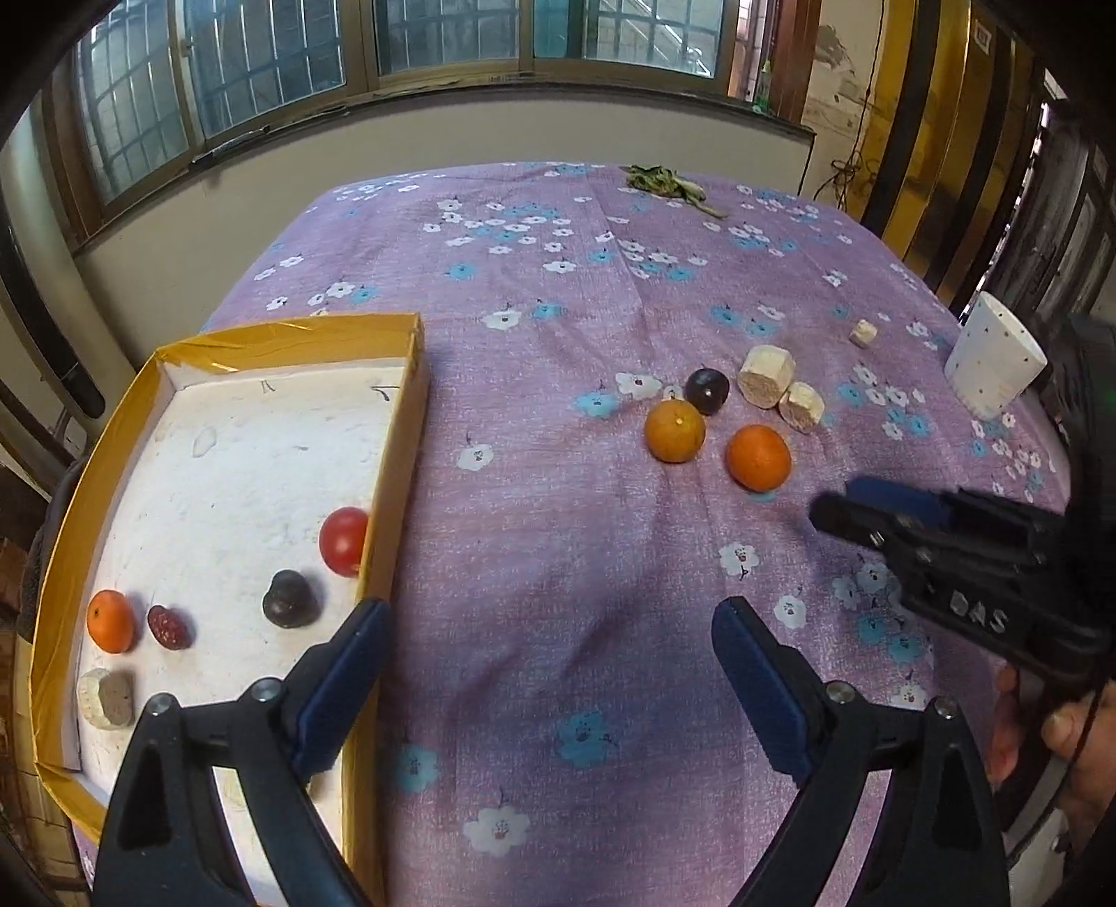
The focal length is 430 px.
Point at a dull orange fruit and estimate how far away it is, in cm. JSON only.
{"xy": [672, 430], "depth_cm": 20.4}
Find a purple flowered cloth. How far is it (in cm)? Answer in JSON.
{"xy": [571, 744], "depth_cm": 14.5}
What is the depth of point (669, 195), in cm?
45.1
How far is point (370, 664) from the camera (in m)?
0.094
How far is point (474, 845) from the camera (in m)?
0.119
